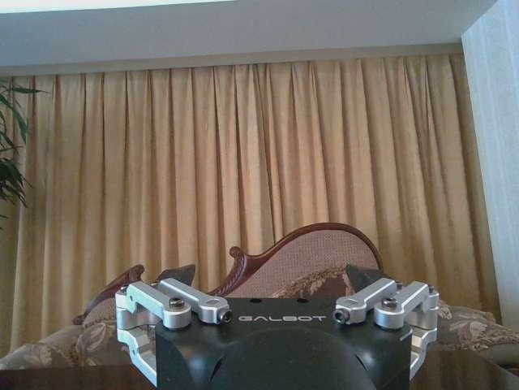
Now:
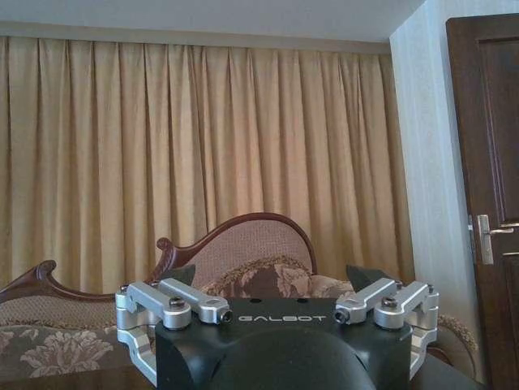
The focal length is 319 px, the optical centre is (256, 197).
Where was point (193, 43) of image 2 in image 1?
[257, 62]
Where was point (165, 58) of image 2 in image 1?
[233, 77]
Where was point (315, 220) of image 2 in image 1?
[383, 229]
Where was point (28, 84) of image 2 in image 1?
[118, 111]
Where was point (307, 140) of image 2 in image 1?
[372, 147]
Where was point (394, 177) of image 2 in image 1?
[470, 183]
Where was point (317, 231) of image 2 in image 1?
[385, 241]
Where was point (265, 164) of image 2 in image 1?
[329, 173]
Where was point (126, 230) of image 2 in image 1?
[199, 238]
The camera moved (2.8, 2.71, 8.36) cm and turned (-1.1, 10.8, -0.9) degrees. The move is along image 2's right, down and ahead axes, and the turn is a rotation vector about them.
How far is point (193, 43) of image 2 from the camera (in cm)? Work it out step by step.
In image 1: (257, 62)
Lens distortion: small
Without the rotation = (257, 62) rotated by (1.1, -10.8, 0.9) degrees = (198, 52)
Shift in y = 52 − 43 = 9 px, too small to triangulate
Depth ≈ 230.5 cm
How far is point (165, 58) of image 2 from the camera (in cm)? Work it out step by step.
In image 1: (233, 77)
Lens distortion: small
Without the rotation = (233, 77) rotated by (1.1, -10.8, 0.9) degrees = (173, 65)
Shift in x = 173 − 165 = 8 px, too small to triangulate
Depth ≈ 227.6 cm
